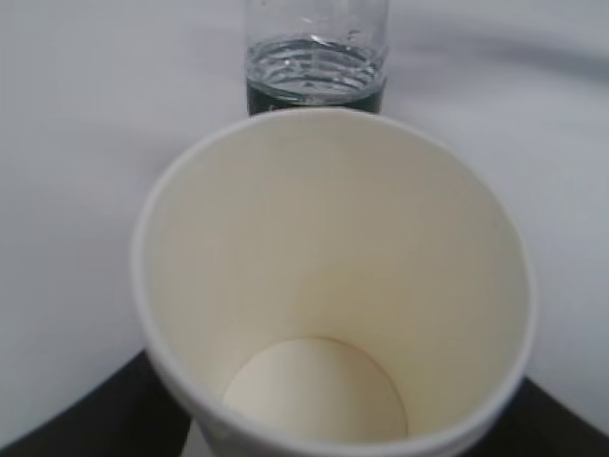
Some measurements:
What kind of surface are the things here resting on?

They are on a plain, pale greyish-white surface.

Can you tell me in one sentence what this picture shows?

An empty white cup is seen close up between dark gripper fingers, with a clear bottle of liquid standing behind it on a pale surface.

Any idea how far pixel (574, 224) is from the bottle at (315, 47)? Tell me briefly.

Looks like 16.5 centimetres.

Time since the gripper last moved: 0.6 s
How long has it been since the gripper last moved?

It has been 0.6 s since the gripper last moved.

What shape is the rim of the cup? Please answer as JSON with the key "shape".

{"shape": "round"}

